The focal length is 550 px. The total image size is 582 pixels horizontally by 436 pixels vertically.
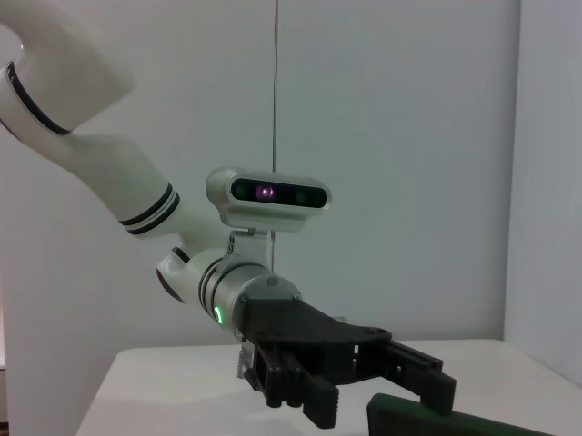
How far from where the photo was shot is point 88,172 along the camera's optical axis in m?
0.442

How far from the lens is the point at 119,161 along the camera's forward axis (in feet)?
1.479

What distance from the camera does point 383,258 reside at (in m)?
0.810

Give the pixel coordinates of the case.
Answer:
(427, 420)

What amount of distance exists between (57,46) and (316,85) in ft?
1.418

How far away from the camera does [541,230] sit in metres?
0.745

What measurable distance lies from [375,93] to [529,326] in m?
0.395

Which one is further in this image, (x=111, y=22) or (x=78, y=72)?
(x=111, y=22)

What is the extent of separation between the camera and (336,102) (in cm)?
76.5

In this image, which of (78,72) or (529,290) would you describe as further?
(529,290)

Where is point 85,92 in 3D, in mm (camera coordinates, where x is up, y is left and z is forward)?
(90, 149, 393)

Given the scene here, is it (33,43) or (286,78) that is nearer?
(33,43)

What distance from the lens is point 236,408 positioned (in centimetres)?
60.8

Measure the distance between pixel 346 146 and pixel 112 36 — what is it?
13.34 inches

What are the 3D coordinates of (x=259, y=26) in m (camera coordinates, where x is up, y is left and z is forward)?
(0.257, 0.050, 0.736)

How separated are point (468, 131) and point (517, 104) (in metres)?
0.075

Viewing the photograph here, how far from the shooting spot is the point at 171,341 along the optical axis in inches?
30.83

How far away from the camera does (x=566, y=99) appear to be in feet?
2.264
